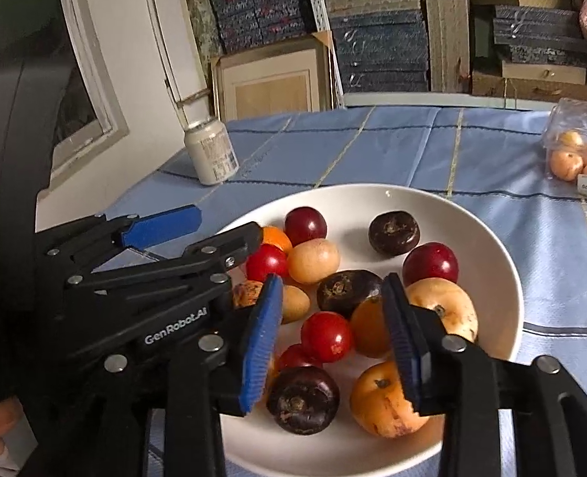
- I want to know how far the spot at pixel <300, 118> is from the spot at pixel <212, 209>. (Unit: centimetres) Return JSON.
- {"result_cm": 28.9}
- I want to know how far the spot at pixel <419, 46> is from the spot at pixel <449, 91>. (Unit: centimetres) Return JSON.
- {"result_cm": 21.8}
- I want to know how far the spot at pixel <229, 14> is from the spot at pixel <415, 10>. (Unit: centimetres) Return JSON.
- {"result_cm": 94.2}
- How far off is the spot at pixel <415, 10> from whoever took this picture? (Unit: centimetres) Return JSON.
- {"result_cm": 91.5}
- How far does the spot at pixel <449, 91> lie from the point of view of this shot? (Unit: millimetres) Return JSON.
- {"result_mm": 1068}
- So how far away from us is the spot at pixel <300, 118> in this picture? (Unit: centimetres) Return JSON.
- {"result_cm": 59.2}
